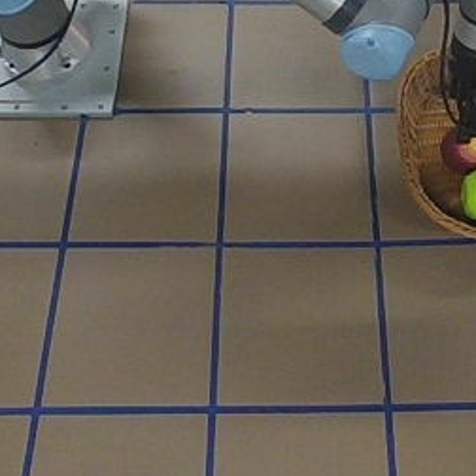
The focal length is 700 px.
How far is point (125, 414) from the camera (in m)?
0.945
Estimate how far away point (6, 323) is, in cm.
100.7
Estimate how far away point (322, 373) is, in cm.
97.0
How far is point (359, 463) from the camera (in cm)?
91.2
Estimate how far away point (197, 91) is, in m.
1.202
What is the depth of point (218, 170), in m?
1.126
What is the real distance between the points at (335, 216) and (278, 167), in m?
0.125
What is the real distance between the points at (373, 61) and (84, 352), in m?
0.585
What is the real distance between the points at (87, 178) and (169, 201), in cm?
14.0
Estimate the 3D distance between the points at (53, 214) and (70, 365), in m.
0.238
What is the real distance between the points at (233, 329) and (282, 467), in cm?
19.4
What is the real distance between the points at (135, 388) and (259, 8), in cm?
69.6
